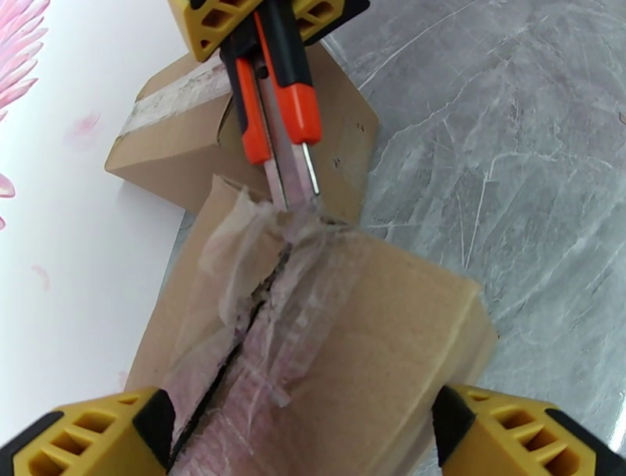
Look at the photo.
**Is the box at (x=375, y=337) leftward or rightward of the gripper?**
Right, no doubt.

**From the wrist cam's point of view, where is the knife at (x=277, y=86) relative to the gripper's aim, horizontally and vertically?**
Move 1.1 cm to the left and 8.5 cm up.

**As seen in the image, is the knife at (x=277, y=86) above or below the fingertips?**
The knife at (x=277, y=86) appears above the fingertips in the image.

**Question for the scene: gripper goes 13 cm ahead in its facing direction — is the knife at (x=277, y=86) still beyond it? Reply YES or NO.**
NO

